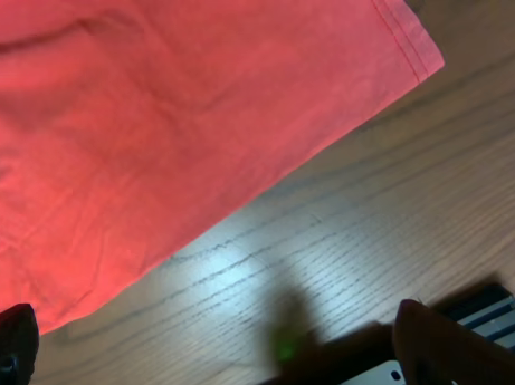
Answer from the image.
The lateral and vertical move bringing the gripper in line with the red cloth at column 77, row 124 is 11 centimetres to the left and 1 centimetre up.
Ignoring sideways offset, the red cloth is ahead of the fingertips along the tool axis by 21 centimetres.
